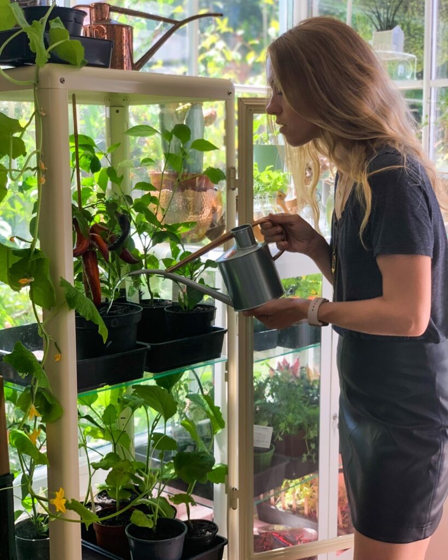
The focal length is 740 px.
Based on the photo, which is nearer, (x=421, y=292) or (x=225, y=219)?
(x=421, y=292)

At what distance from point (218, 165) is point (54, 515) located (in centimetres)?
83

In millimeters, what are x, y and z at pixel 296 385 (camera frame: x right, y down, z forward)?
(198, 289, 2043)

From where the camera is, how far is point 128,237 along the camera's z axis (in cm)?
157

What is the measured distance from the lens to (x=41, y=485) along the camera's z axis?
194 cm

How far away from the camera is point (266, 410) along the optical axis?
193cm

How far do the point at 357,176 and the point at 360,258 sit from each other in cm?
16

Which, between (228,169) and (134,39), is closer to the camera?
(228,169)

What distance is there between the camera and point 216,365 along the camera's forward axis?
1805mm

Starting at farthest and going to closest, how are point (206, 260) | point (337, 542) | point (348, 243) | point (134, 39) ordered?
point (134, 39)
point (337, 542)
point (206, 260)
point (348, 243)

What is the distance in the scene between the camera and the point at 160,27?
8.78ft

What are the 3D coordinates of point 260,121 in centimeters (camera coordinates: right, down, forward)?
(13, -57, 266)

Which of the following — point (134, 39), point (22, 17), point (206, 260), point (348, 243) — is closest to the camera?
point (22, 17)

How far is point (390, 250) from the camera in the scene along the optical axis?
51.4 inches

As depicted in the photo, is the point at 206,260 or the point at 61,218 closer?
the point at 61,218

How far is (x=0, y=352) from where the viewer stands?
4.94 feet

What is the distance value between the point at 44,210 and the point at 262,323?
2.03 feet

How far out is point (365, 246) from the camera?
1.39m

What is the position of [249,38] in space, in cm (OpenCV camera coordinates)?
(12, -115, 354)

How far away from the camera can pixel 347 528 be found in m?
2.15

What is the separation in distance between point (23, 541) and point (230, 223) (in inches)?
31.9

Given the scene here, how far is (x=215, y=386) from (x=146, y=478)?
0.28m

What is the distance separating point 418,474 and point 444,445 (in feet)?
0.27
